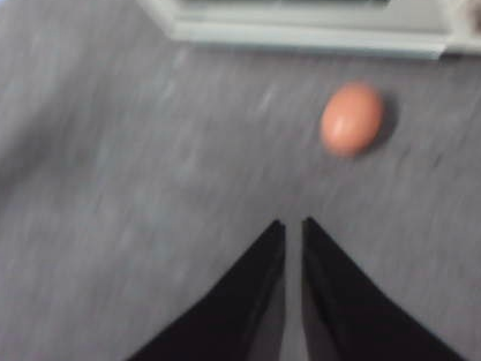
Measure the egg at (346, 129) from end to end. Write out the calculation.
Real size ≈ 5.9 cm
Edges: (334, 154), (368, 86)
Apparent size = sqrt((368 - 334)^2 + (154 - 86)^2) = 76 px
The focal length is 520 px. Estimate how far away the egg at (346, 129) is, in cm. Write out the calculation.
Distance = focal length * real size / apparent size = 520 * 5.9 / 76 = 40.4 cm
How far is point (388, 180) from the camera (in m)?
0.373
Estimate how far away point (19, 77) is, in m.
0.671
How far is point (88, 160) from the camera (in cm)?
51.7
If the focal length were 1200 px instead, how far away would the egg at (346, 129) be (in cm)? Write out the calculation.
Distance = focal length * real size / apparent size = 1200 * 5.9 / 76 = 93.2 cm
